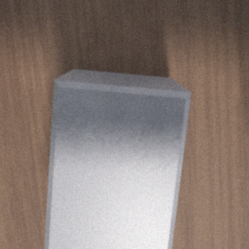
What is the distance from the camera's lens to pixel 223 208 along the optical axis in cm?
13.0

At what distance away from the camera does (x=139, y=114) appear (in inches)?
3.26

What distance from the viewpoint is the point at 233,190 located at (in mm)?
128

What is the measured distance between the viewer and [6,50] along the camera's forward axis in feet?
0.38

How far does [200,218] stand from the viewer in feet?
0.43

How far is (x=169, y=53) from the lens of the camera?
0.12m

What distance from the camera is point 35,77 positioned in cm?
11.7

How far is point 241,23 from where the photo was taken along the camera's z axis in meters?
0.11

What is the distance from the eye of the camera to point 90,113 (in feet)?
0.27
